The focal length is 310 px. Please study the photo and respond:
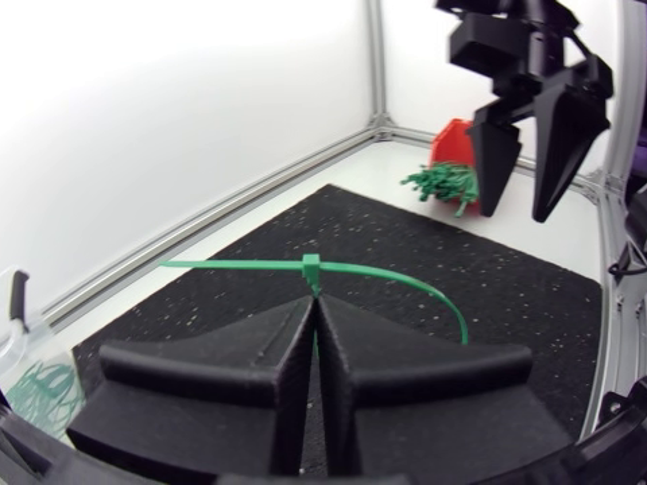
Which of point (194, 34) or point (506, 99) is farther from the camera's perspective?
point (194, 34)

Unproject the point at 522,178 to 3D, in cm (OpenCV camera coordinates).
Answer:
(50.7, -15.2, 64.6)

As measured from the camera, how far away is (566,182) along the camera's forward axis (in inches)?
5.54

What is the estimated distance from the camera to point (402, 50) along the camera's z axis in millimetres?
739

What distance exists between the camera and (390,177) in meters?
0.70

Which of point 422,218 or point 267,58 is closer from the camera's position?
point 422,218

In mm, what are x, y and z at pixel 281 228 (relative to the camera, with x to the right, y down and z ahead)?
(-77, -25, 550)

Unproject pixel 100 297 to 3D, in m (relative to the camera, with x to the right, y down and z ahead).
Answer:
(-0.393, 0.105, 0.432)

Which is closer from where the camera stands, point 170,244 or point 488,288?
point 488,288

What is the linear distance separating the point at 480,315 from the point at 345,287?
0.19 metres

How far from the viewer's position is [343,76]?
751mm

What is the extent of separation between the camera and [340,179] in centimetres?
71.0

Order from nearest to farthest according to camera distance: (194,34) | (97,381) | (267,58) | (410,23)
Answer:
(97,381)
(194,34)
(267,58)
(410,23)

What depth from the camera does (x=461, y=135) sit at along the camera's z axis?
655 mm

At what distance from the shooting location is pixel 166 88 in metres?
0.44

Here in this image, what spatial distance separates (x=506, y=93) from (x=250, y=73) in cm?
52.8

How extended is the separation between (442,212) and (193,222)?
1.585ft

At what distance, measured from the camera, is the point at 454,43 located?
0.580 ft

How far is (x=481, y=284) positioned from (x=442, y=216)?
0.632ft

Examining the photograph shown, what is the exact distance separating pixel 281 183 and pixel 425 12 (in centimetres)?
61.7

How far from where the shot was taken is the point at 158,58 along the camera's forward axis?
1.312 ft

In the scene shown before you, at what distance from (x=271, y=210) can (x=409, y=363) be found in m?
0.60

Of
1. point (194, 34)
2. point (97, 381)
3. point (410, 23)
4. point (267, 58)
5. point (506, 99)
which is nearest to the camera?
point (506, 99)
